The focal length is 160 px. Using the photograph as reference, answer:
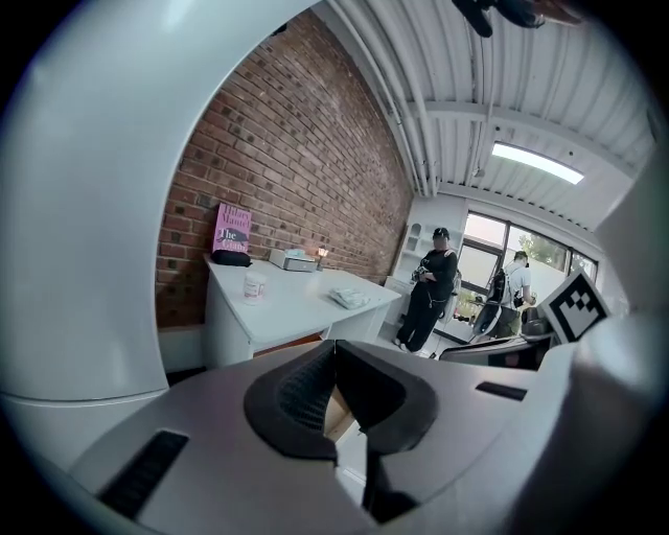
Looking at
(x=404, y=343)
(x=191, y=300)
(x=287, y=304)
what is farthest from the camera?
(x=404, y=343)

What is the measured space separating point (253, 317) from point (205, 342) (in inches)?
24.18

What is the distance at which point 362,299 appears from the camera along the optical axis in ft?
1.905

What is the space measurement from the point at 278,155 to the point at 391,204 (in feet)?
6.047

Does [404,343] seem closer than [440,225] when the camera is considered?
Yes

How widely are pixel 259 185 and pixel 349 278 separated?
0.877 m

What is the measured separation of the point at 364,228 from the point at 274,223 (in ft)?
3.616

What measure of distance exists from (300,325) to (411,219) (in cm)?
338.1

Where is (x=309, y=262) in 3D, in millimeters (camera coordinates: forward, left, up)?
(930, 142, 23)

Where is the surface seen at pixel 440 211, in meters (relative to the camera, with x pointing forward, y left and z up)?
(2.769, -2.176, 1.127)

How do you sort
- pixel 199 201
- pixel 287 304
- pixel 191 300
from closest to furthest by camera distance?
1. pixel 287 304
2. pixel 199 201
3. pixel 191 300

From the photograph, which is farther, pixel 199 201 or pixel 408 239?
pixel 408 239

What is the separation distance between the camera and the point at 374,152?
1404 mm

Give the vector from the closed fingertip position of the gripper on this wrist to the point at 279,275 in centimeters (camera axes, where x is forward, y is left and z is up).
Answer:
(57.2, 24.9, 1.5)

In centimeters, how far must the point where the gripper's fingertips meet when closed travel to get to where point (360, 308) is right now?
50.4

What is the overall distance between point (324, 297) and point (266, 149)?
767 mm

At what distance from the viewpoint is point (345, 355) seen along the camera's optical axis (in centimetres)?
9.3

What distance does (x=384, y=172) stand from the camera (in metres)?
1.690

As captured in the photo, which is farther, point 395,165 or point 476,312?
point 476,312

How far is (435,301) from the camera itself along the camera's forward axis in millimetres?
1570

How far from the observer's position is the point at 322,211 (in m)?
1.114

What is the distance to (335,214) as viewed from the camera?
1.237 metres

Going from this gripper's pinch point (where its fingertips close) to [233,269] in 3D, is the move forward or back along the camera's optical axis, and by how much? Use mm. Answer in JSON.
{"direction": "forward", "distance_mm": 442}

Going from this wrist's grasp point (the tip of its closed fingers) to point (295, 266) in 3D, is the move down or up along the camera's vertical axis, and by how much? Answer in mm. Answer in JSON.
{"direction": "up", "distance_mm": 52}

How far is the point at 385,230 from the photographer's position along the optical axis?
2.216 m

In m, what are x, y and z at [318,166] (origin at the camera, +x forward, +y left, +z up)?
(0.943, 0.103, 0.665)

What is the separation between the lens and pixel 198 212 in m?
0.521
